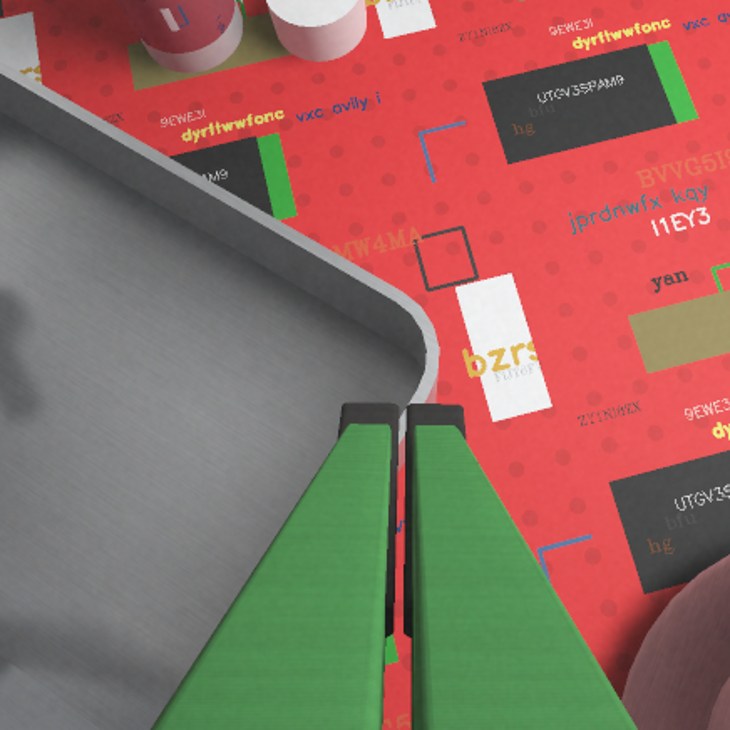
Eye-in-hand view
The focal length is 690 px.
**Should you shift left or right to be lined up with the cap at pixel (317, 0)?**
left

**Quick one: is the bin at pixel (102, 402) leftward of the tool tip? Answer yes or no.**
yes

**How much further along its pointing direction must the tool tip go to reach the level of the cap at pixel (317, 0) in inches? Roughly is fine.**
10

**Quick check: fingertips to the bin at pixel (102, 402), along the approach axis, how far in inches? Roughly is fine.**
6

